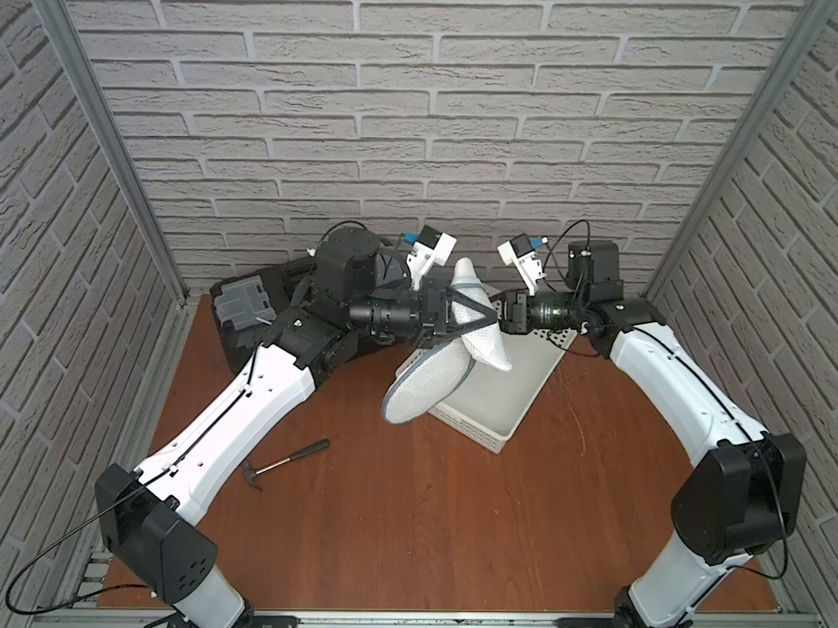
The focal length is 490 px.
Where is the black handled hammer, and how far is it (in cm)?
(249, 469), 92.7 cm
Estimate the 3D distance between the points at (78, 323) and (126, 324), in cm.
16.4
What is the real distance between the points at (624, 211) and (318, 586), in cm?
97.5
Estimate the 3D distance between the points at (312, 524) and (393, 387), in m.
0.383
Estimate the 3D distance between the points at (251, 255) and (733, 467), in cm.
102.9
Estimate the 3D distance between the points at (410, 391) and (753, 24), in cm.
82.8
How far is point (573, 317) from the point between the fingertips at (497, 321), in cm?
12.9
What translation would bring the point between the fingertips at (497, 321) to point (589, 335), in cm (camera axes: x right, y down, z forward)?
12.5, 1.7, 2.9
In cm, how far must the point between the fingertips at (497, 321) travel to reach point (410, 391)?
14.5
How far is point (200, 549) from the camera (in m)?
0.458
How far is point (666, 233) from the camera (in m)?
1.125
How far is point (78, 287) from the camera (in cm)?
86.5
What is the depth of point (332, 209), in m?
1.084
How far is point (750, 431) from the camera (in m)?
0.484
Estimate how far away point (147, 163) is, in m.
0.992
